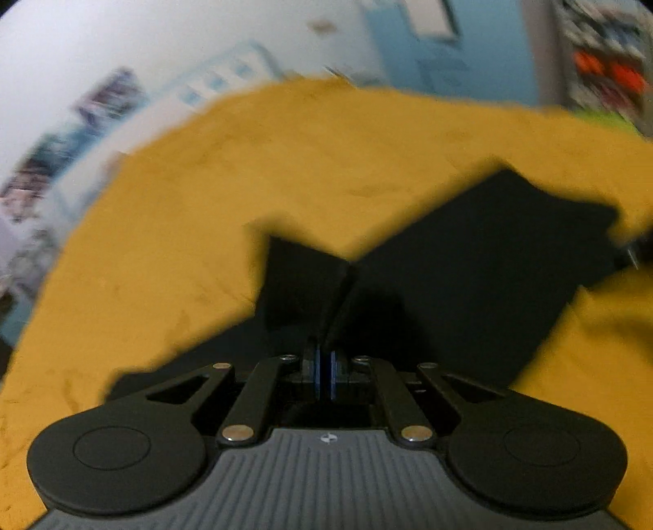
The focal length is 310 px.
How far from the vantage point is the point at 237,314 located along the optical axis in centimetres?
32.0

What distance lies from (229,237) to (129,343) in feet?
0.749

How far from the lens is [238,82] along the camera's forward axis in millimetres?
1534

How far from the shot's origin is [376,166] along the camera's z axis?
0.426 meters

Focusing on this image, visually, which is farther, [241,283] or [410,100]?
[410,100]

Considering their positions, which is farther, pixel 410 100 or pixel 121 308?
pixel 410 100

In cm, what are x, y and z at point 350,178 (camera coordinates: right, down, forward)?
(3.5, -13.4, 42.7)

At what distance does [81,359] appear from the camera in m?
0.393

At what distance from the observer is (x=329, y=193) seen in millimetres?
421

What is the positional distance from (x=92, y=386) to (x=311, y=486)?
1.524ft

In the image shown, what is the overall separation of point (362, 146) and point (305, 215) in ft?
0.661

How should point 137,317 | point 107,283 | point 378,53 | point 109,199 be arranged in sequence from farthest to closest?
point 378,53 > point 109,199 > point 107,283 > point 137,317

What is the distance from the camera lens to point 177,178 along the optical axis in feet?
3.291

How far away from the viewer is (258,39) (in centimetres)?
145.4

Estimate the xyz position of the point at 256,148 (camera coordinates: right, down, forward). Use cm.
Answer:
(-20.1, -35.3, 80.8)

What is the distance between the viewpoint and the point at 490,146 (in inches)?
13.79

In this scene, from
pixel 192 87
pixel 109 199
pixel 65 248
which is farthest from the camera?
pixel 192 87

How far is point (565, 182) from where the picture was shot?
0.241m

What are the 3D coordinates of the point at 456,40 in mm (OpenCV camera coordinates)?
(685, -1214, 1152)

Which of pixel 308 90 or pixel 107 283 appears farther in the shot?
pixel 308 90

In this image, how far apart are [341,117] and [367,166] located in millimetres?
377

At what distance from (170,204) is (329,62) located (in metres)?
1.589

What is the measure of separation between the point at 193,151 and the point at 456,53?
143.1 cm
